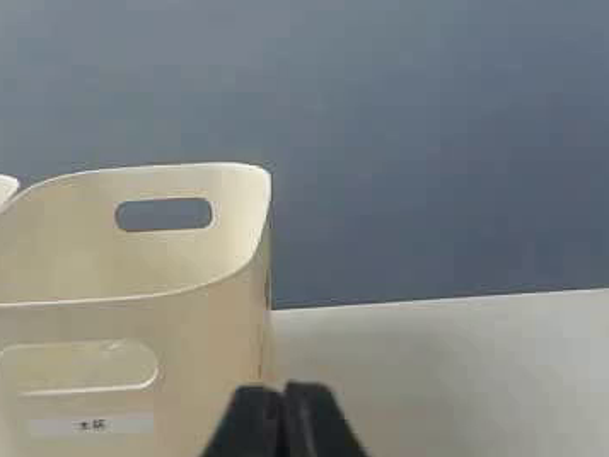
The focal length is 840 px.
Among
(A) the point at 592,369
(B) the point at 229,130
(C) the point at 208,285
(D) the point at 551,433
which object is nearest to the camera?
(C) the point at 208,285

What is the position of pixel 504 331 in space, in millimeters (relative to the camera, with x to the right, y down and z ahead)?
(151, 78, 641)

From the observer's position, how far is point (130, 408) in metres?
0.425

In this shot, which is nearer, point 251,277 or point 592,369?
point 251,277

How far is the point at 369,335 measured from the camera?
25.57 inches

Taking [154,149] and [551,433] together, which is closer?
[551,433]

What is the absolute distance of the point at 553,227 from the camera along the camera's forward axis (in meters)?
1.026

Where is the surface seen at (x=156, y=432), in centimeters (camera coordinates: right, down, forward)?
(-7.6, 10.4, 43.0)

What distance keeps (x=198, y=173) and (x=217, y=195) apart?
0.022m

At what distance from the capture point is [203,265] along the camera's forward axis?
637mm

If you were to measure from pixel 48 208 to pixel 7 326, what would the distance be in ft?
0.681

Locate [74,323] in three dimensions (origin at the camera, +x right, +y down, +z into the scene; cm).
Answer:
(-11.0, 4.5, 40.2)

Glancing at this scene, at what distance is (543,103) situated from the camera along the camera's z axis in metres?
0.966

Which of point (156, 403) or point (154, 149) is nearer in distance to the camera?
point (156, 403)

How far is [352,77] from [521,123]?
204 mm

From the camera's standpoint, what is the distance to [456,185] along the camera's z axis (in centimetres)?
99.9

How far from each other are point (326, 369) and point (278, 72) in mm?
437

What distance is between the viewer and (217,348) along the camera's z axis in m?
0.424

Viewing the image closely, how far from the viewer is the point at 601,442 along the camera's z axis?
506 millimetres

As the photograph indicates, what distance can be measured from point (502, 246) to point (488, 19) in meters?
0.275

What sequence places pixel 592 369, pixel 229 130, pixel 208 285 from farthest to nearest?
pixel 229 130 → pixel 592 369 → pixel 208 285

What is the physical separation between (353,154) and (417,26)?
16.0 cm

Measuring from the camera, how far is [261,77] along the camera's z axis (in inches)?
37.10
